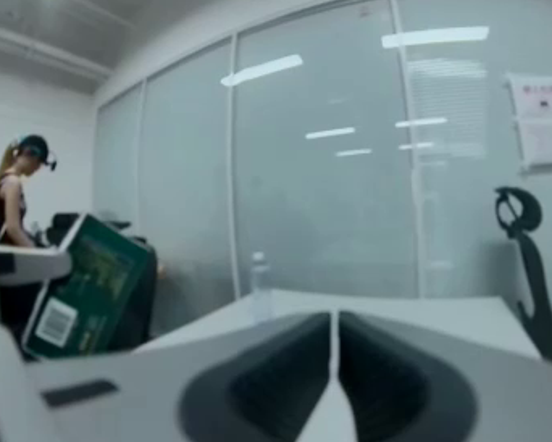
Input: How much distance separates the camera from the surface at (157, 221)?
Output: Depth: 195.4 cm.
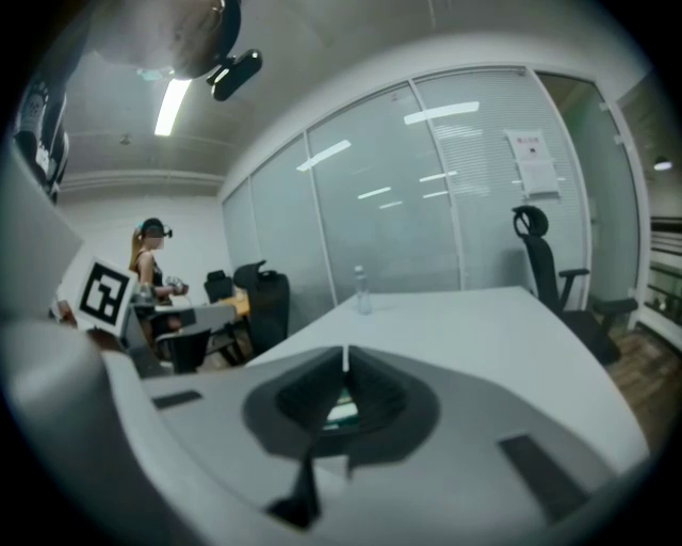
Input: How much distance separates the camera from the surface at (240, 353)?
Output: Depth: 130.2 cm.
